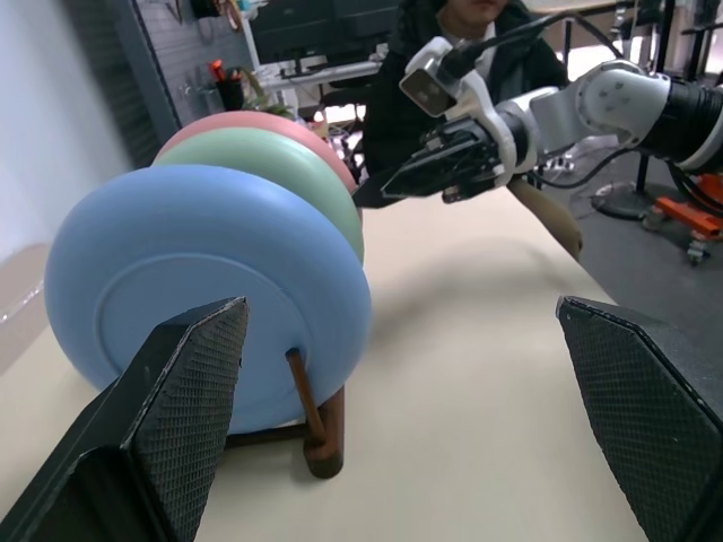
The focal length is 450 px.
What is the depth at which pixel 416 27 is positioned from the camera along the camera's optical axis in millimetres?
929

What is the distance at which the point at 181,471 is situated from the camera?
0.221ft

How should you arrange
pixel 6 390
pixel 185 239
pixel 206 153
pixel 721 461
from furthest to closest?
pixel 6 390, pixel 206 153, pixel 185 239, pixel 721 461

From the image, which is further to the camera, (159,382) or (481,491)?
(481,491)

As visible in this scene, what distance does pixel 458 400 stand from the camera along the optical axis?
1.039 ft

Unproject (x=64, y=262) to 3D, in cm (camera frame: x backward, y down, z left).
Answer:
(-22.1, -0.6, 14.9)

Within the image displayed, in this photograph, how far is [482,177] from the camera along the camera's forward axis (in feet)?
1.14

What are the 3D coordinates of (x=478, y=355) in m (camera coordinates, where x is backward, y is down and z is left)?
(-0.355, 0.064, -0.093)

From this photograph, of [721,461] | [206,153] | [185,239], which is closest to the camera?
[721,461]

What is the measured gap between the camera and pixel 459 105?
36.3 cm

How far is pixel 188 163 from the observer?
0.32 m

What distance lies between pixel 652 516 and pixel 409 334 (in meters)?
0.32

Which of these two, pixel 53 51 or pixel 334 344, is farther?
pixel 53 51

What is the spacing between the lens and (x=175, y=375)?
6.7cm

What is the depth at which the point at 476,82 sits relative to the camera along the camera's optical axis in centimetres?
35.4

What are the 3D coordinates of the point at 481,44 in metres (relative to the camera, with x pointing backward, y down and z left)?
(-0.318, -0.167, -0.087)

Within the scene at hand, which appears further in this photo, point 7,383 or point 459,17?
point 459,17

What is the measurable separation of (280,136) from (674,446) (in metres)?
0.31

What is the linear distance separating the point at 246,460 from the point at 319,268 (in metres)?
0.16

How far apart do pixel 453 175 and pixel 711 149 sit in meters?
0.20

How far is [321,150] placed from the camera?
1.144 feet

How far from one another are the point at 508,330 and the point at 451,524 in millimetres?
178
